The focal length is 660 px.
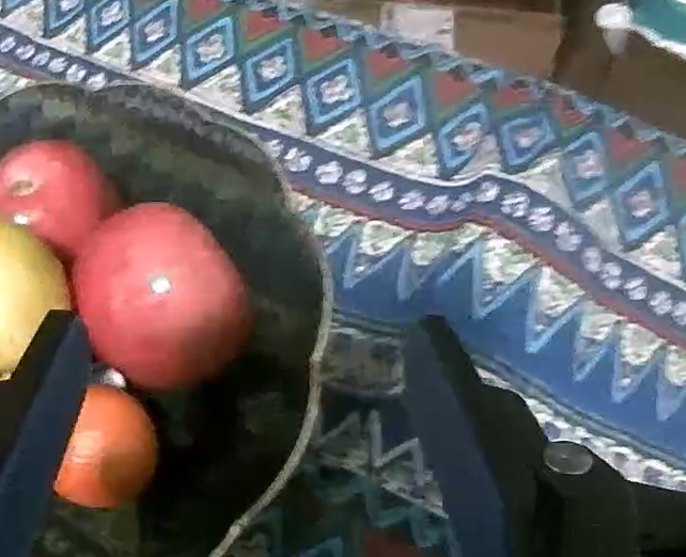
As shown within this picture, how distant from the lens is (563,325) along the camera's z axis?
26.2 cm

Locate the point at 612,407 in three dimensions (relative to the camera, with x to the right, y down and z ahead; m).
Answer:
(0.113, 0.057, 0.258)

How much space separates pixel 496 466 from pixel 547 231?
0.199 meters

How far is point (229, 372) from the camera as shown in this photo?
0.262m

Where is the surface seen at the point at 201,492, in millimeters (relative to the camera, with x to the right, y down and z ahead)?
(-52, 85, 245)

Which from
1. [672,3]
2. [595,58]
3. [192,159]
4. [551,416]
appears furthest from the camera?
[595,58]

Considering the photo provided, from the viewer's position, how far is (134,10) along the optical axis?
34.1cm

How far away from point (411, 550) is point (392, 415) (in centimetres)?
5.0

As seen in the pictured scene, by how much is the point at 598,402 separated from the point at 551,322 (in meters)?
0.040

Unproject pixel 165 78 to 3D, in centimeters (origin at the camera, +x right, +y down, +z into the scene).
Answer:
(-9.5, -10.7, 33.3)

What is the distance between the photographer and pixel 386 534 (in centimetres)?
22.1

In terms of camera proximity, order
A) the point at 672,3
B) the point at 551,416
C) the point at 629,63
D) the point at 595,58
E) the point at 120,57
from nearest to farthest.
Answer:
the point at 551,416 < the point at 120,57 < the point at 672,3 < the point at 629,63 < the point at 595,58

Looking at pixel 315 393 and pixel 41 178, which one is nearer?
pixel 315 393

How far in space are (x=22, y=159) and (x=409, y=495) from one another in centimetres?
20.5

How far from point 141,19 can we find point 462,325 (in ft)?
0.806

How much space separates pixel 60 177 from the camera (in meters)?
0.252

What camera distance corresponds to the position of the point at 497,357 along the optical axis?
25.1cm

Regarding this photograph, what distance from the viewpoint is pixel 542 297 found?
26.2cm

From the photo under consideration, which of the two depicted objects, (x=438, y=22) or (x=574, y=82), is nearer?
(x=574, y=82)

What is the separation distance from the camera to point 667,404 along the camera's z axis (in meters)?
0.261

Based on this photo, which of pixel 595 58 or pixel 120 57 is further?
pixel 595 58

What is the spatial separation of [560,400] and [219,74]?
0.232 m

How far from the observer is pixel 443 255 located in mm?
264
